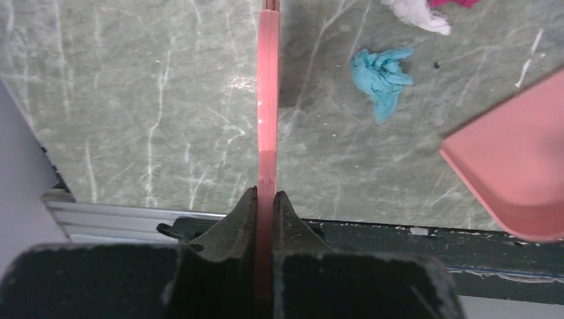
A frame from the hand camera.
[request] farther from camera: the white scrap at [419, 13] or the thin pink brush at [267, 100]?
[reply] The white scrap
[request] Camera-wise, the spot at [546, 226] or the spot at [94, 226], which is closer?
[reply] The spot at [546, 226]
[request] Which of these two is further from the camera: the spot at [488, 44], the spot at [427, 114]?
[reply] The spot at [427, 114]
[request] How far does the camera sit from the spot at [445, 115], in cm?
[reply] 25.9 centimeters
[request] Can you tell how far the spot at [539, 273] is from the camera, in cm?
[reply] 34.4 centimeters
